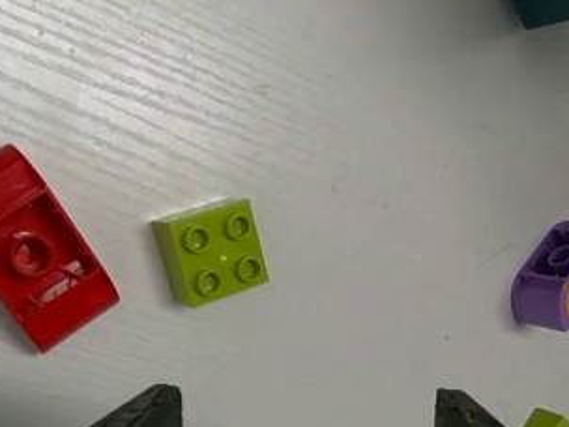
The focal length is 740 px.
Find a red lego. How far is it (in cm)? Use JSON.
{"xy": [21, 246], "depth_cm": 23.1}
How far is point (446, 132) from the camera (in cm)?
32.7
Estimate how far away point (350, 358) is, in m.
0.320
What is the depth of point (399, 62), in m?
0.309
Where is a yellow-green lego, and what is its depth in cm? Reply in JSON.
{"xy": [210, 250], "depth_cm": 26.1}
